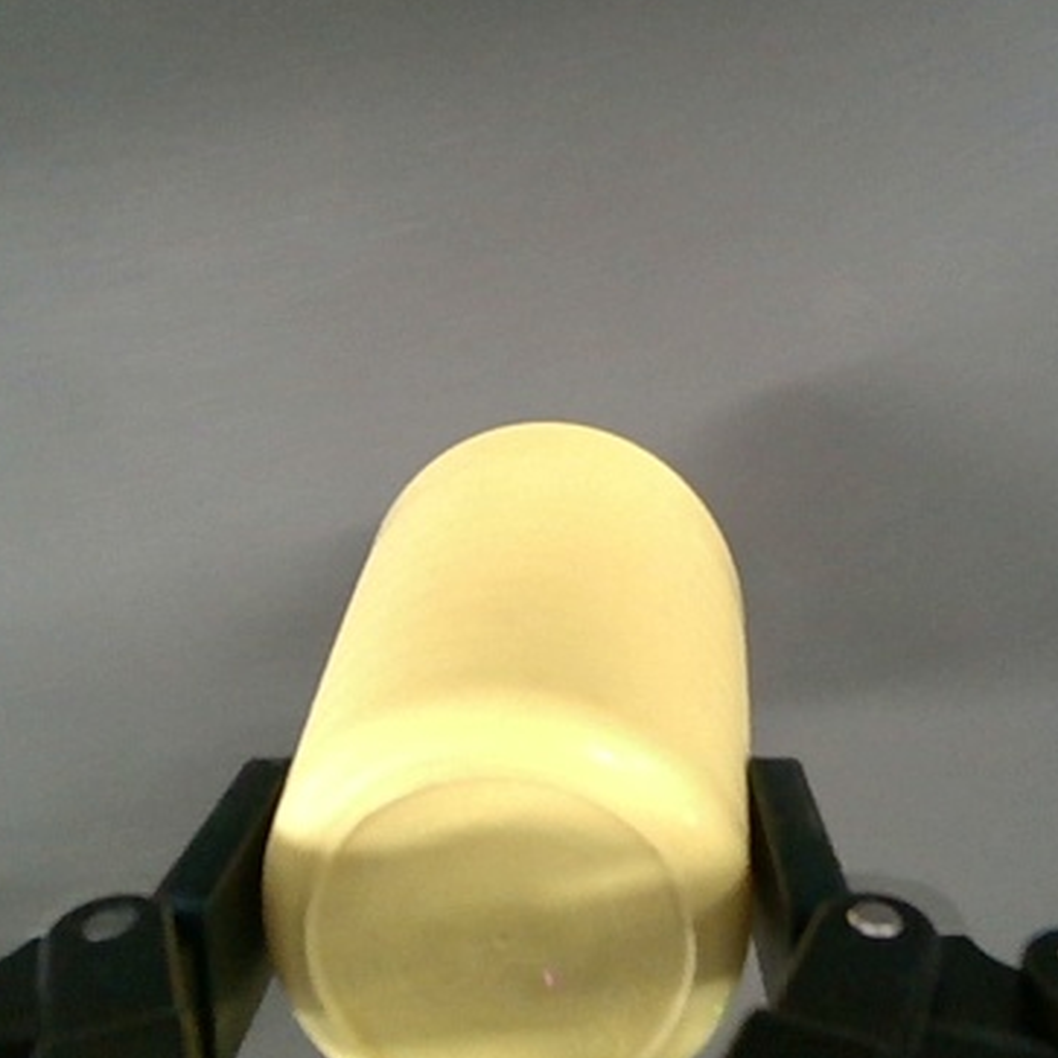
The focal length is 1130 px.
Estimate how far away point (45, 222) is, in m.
0.294
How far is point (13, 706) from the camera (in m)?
0.315
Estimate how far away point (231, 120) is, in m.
0.286
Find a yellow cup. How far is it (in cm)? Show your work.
Pixel: (511, 893)
Edge pixels: (292, 773), (741, 773)
Apparent size = 741 − 292 = 449 px
True size ≈ 5.3 cm
Distance from the camera = focal length × true size / apparent size = 1130 × 5.3 / 449 = 13.3 cm
